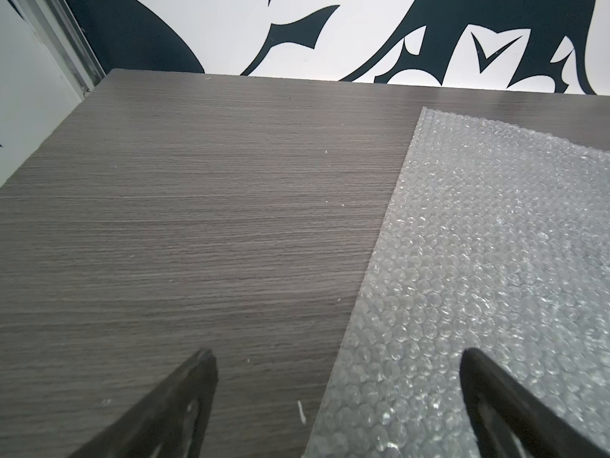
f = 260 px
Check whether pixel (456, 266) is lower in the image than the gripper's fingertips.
No.
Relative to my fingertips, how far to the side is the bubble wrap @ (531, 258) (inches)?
The left/right gap between the gripper fingers and the bubble wrap @ (531, 258) measures 6.3 in right.
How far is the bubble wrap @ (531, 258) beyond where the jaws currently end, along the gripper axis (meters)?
In the pointing direction, the distance still to close between the jaws and the bubble wrap @ (531, 258) is 0.110 m.
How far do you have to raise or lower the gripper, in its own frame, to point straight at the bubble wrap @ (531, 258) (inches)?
The TCP, moving up or down in the tool frame to center on the bubble wrap @ (531, 258), needs to go 1.2 in down.
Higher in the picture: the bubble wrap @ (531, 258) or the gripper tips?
In the picture, the bubble wrap @ (531, 258) appears higher than the gripper tips.
